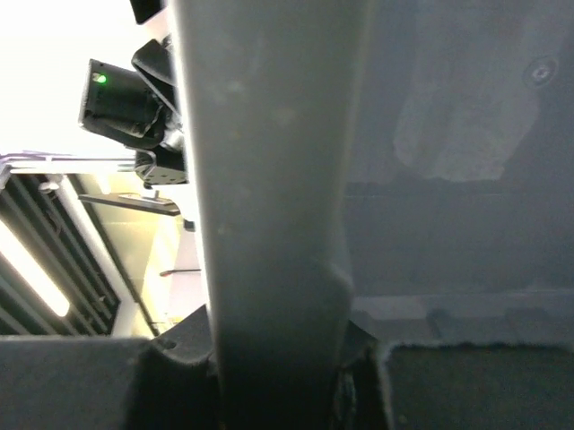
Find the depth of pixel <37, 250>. around 325.2 cm
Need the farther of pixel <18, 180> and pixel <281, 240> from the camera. pixel <18, 180>
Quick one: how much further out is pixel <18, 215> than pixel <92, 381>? around 302.9 cm
